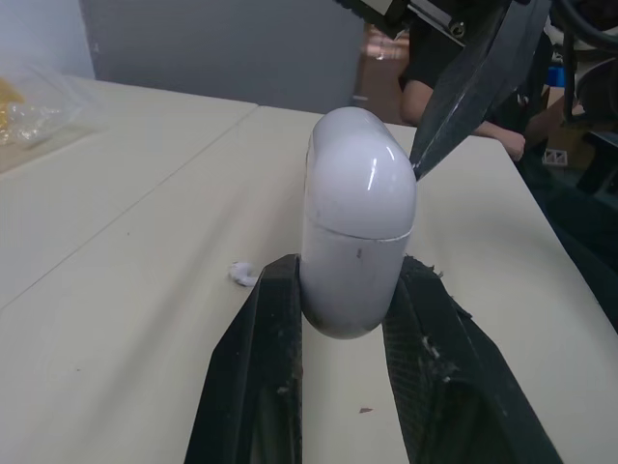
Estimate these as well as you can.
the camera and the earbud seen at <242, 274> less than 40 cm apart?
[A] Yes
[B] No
A
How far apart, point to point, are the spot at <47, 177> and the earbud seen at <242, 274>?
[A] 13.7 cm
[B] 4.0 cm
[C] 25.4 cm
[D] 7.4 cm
C
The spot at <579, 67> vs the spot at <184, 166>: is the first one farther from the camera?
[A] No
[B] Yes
A
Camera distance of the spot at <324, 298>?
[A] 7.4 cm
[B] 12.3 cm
A
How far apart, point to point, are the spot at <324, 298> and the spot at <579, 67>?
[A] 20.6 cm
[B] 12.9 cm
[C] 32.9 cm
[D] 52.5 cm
A
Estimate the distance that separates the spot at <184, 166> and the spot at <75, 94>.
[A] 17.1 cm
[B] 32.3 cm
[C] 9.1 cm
A
